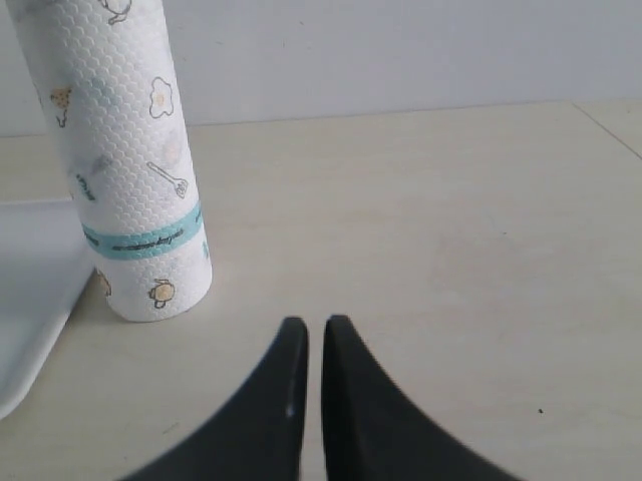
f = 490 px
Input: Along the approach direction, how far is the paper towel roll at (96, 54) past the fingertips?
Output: 18.4 centimetres
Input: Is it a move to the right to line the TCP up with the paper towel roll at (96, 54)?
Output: nope
